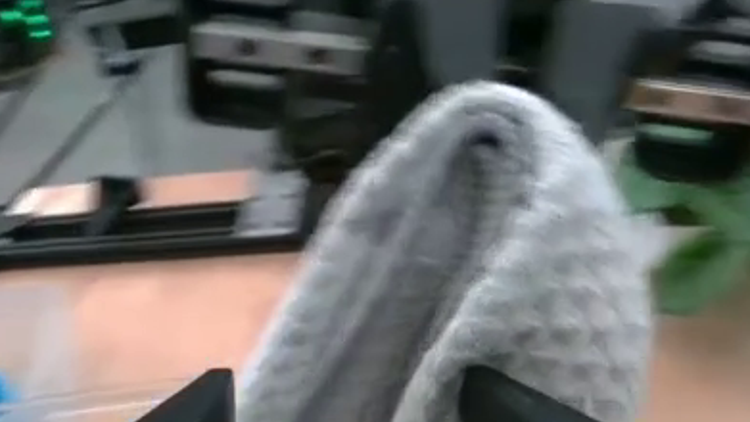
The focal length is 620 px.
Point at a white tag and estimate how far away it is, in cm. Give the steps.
Position in the image: (271, 211)
Edges: (242, 204), (302, 204)
Apparent span = 302 − 242 = 60 px
True span ≈ 6.2 cm
Distance from the camera = focal length × true span / apparent span = 620 × 6.2 / 60 = 64.1 cm
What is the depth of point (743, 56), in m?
0.174
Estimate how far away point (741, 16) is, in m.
0.172
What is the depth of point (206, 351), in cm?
48.5
